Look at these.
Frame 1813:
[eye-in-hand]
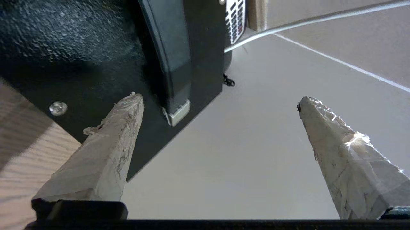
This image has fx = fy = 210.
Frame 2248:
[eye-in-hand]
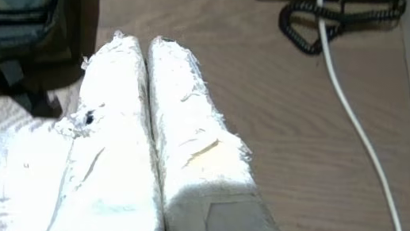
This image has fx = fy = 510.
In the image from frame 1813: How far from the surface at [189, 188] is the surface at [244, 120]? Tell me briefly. Estimated: 18.6 cm.
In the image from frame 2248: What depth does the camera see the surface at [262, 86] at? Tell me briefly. Maybe 77.8 cm.
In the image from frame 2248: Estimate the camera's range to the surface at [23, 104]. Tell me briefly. I'd estimate 71.1 cm.
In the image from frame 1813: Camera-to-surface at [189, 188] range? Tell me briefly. It's about 44.2 cm away.
